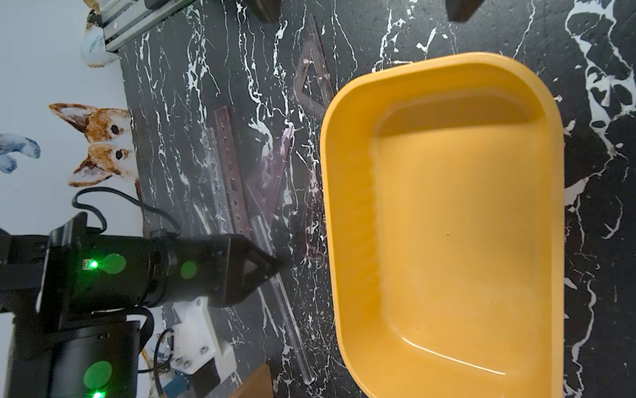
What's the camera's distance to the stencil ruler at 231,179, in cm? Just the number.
44.5
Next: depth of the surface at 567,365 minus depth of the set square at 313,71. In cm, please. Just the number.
-10.6
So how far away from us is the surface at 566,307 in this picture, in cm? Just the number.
20.0
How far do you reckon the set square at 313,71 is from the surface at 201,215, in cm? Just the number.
31.1
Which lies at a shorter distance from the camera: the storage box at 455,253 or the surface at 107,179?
storage box at 455,253
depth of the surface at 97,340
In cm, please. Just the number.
25.6
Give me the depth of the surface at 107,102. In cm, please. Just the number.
65.1
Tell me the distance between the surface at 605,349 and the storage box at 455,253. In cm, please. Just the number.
11.4
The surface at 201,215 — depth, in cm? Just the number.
51.9
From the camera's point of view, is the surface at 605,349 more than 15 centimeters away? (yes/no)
yes
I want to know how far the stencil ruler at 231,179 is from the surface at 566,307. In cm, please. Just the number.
39.9
